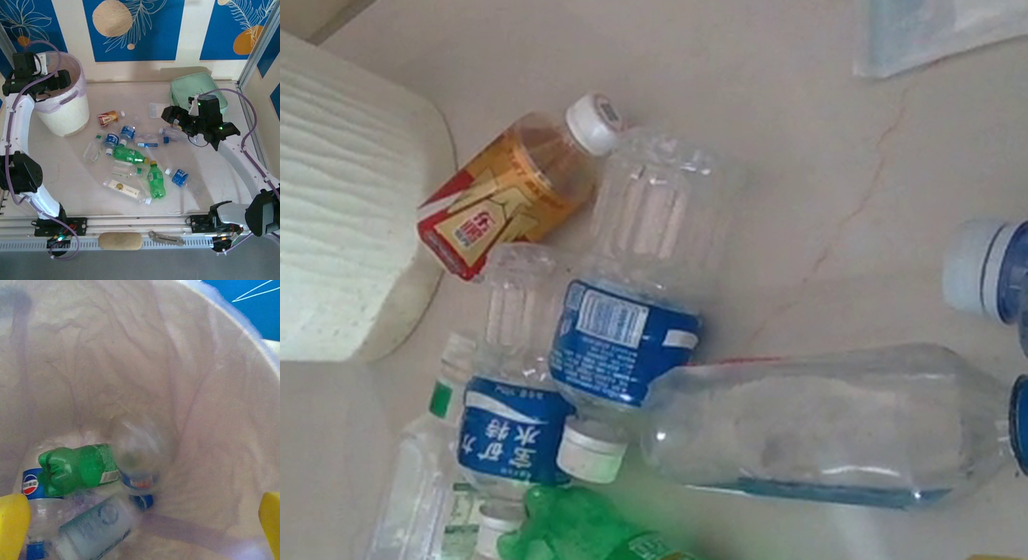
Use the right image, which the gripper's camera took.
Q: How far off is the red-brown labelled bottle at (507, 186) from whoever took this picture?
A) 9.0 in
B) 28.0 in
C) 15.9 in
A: C
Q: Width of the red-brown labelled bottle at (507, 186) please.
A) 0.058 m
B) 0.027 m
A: A
